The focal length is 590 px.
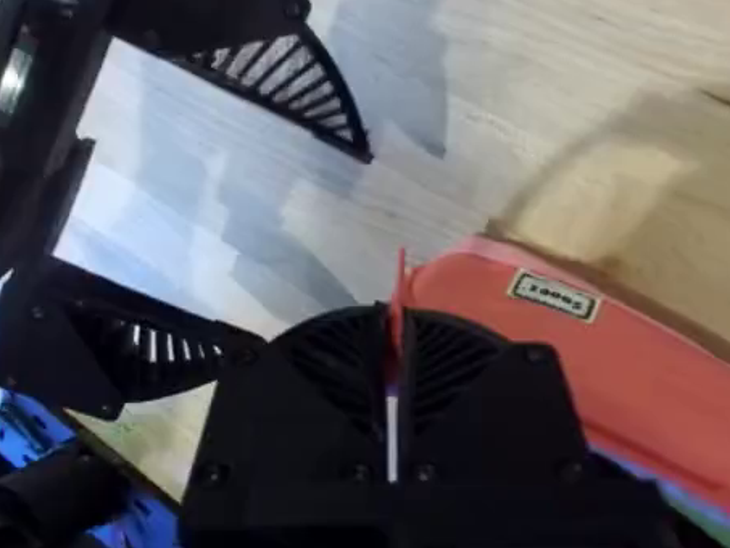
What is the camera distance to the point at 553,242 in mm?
286

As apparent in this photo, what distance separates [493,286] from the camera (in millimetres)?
252

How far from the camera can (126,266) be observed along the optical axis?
0.411 meters

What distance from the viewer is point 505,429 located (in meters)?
0.121

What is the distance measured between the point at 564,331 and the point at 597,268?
60mm

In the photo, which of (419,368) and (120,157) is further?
(120,157)

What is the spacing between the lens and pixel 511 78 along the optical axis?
28.1cm

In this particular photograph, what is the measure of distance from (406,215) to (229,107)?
12.9 cm

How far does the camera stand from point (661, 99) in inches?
10.03

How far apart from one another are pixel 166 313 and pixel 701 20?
0.257 meters

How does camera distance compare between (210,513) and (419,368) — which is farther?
(419,368)

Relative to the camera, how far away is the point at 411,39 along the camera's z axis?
11.78 inches

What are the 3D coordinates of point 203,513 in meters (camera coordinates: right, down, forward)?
(-0.027, 0.041, 0.101)

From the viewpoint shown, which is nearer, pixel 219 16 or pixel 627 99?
pixel 219 16

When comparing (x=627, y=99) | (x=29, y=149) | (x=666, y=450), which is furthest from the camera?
(x=627, y=99)

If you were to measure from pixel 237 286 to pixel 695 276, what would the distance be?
25.5cm

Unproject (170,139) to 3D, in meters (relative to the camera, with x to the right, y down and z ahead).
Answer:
(-0.123, -0.085, 0.377)

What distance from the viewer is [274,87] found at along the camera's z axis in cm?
21.8

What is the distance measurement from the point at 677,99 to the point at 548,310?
0.111 metres

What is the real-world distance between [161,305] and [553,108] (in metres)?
0.198

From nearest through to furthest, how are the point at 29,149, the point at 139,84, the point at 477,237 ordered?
the point at 29,149
the point at 477,237
the point at 139,84

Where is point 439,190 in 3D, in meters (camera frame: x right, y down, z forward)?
(0.039, -0.043, 0.306)

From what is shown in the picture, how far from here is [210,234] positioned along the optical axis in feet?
1.232
